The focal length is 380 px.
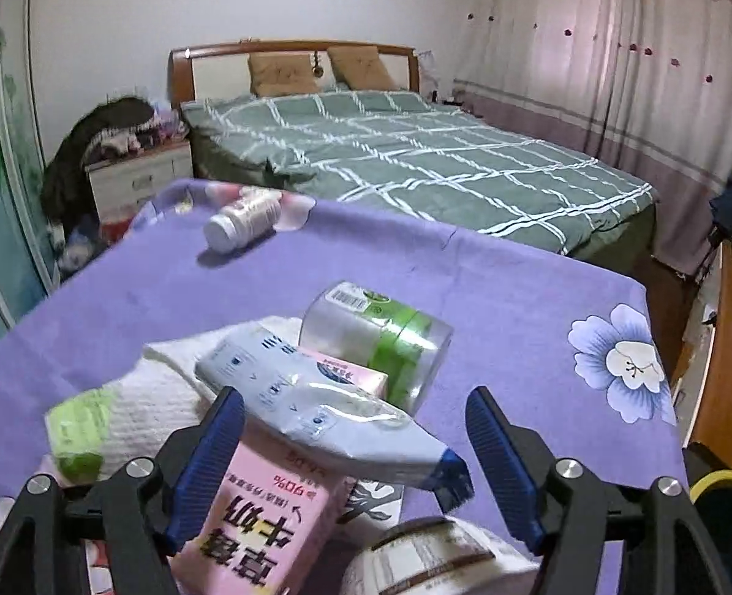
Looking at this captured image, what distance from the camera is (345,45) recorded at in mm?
2247

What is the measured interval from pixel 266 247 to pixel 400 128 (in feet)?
5.427

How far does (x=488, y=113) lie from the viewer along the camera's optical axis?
2917 millimetres

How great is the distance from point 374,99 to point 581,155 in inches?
52.38

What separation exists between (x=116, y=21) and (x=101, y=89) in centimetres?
43.5

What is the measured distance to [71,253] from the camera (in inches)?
59.99

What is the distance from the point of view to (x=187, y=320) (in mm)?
292

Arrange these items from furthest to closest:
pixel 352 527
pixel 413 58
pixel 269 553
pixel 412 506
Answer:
pixel 413 58 → pixel 412 506 → pixel 352 527 → pixel 269 553

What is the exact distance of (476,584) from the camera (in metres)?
0.083

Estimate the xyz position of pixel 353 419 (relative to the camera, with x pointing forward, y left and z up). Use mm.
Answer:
(132, 5, -44)

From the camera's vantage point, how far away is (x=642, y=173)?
205.5 cm

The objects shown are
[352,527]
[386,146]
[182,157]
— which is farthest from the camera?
[182,157]

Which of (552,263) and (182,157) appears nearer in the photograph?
(552,263)

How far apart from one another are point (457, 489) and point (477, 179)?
1197 mm

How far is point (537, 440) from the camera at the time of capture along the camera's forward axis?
0.085 m

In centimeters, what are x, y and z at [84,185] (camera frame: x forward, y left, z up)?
(148.6, 145.0, 58.5)

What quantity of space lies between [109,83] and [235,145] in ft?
3.671

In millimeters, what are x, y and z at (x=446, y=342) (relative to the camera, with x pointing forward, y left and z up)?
(188, -41, -23)

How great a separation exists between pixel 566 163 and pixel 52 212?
265.3cm

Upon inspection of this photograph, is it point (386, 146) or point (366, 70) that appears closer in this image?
point (386, 146)

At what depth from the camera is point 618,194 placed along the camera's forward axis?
1.284 meters

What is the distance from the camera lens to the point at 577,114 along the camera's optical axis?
233.0 cm

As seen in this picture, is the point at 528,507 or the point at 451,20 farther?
the point at 451,20
